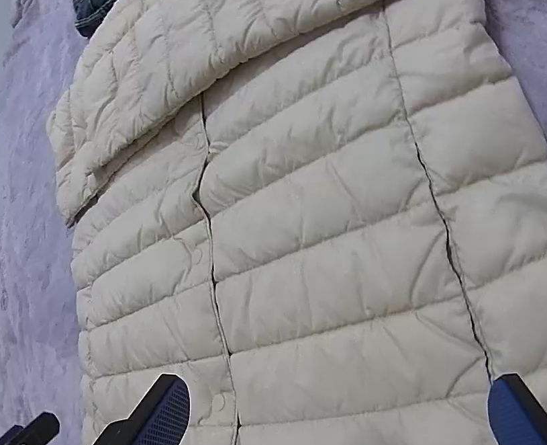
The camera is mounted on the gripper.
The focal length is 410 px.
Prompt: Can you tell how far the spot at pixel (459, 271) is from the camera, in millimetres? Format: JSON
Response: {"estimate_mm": 153}

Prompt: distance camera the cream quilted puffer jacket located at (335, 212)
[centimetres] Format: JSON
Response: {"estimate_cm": 19.5}

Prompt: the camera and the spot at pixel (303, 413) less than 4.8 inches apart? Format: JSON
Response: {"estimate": false}

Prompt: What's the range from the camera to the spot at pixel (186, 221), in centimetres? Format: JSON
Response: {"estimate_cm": 27.0}

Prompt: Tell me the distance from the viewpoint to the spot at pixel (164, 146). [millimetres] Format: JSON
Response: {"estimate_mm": 316}

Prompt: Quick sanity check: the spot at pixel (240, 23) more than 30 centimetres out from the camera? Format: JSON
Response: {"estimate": false}

